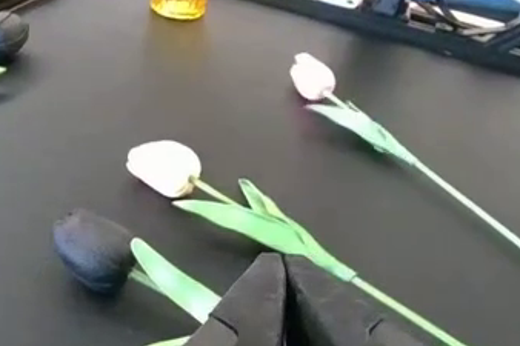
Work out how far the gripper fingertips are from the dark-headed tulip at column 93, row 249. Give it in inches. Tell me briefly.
Around 6.2 inches to the dark-headed tulip at column 93, row 249.
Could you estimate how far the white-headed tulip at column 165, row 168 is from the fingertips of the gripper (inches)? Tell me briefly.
approx 8.5 inches
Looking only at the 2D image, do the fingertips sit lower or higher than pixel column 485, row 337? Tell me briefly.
The fingertips are higher in the 2D image.
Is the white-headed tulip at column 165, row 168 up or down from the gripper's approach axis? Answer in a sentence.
Go down.
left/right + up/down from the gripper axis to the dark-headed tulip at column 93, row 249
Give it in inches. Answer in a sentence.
It's 3.3 inches left and 2.1 inches down.
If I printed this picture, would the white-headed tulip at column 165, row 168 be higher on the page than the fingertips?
Yes.
